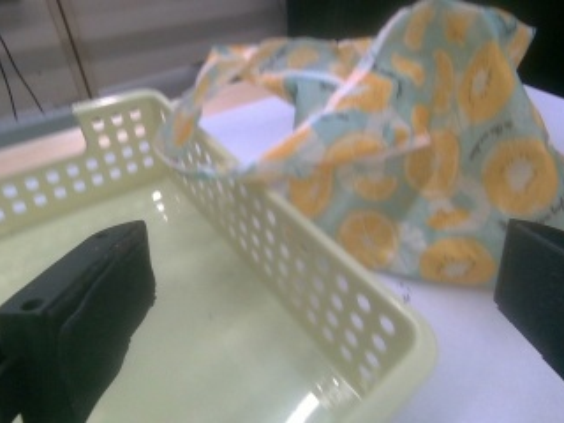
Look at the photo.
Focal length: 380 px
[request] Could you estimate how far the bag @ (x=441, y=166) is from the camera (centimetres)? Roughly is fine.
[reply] The bag @ (x=441, y=166) sits about 27 cm away.
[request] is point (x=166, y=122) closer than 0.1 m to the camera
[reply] no
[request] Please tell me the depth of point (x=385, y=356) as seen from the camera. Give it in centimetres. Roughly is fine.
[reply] Its depth is about 19 cm.
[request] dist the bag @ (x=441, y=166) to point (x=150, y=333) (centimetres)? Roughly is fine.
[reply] Around 23 cm.
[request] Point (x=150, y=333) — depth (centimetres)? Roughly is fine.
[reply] 25 cm, roughly.
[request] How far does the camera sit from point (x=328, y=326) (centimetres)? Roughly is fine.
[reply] The depth is 22 cm.
